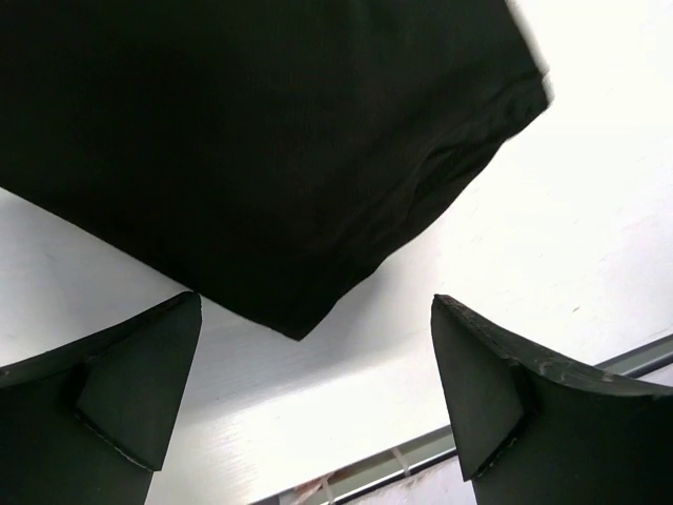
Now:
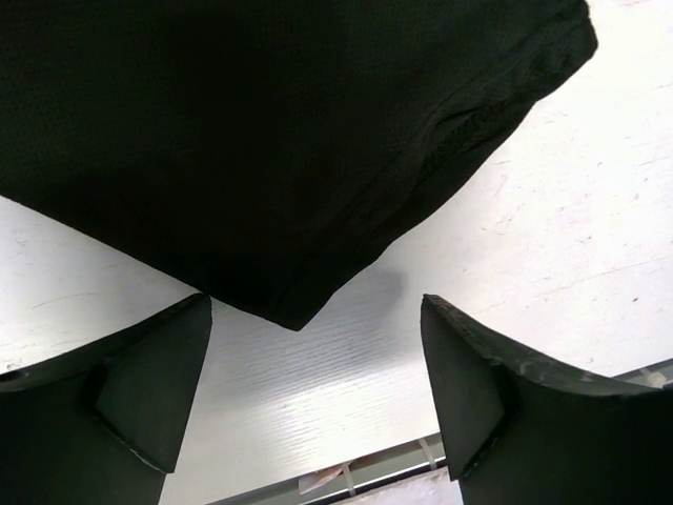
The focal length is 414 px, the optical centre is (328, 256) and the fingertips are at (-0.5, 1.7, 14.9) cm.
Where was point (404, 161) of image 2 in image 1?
[403, 186]
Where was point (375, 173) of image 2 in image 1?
[380, 195]
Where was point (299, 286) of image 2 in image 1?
[306, 296]
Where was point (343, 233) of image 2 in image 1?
[348, 248]
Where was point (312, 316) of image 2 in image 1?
[314, 325]
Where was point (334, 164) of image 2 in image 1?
[346, 187]
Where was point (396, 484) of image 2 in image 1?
[374, 493]
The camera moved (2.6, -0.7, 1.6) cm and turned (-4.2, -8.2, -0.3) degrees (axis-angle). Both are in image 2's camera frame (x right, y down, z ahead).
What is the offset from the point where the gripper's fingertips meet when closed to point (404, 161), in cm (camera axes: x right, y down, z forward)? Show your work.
Same point in image 1: (403, 186)
Lens distortion: small
With the camera's turn undone = (403, 186) rotated by (4.2, 8.2, 0.3) degrees = (468, 152)
Shift in x = 468 - 404 = 64 px
Pixels from centre = 468 - 328 = 140 px
Depth = (focal length * move right - pixels from centre * move ahead) / shift = (414 * 2.6 - 140 * 1.6) / 64 = (1076.4 - 224) / 64 = 852.4 / 64 = 13.3 cm
Right of the camera = (x - centre x) * depth / focal length = (404 - 328) * 13.3 / 414 = 2.4 cm
Down from the camera = (y - centre y) * depth / focal length = (161 - 256) * 13.3 / 414 = -3.1 cm
Offset = (right, down, depth) - fingertips = (2.4, -3.1, 13.3) - (-0.5, 1.7, 14.9) = (2.9, -4.8, -1.6) cm
Between the fingers? no
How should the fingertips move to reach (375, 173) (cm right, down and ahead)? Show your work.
Same point in image 1: (380, 195)
Lens distortion: small
With the camera's turn undone = (380, 195) rotated by (4.2, 8.2, 0.3) degrees = (443, 162)
Shift in x = 443 - 375 = 68 px
Pixels from centre = 443 - 328 = 115 px
Depth = (focal length * move right - pixels from centre * move ahead) / shift = (414 * 2.6 - 115 * 1.6) / 68 = (1076.4 - 184) / 68 = 892.4 / 68 = 13.1 cm
Right of the camera = (x - centre x) * depth / focal length = (375 - 328) * 13.1 / 414 = 1.5 cm
Down from the camera = (y - centre y) * depth / focal length = (173 - 256) * 13.1 / 414 = -2.6 cm
Offset = (right, down, depth) - fingertips = (1.5, -2.6, 13.1) - (-0.5, 1.7, 14.9) = (2.0, -4.3, -1.8) cm
Between the fingers? no
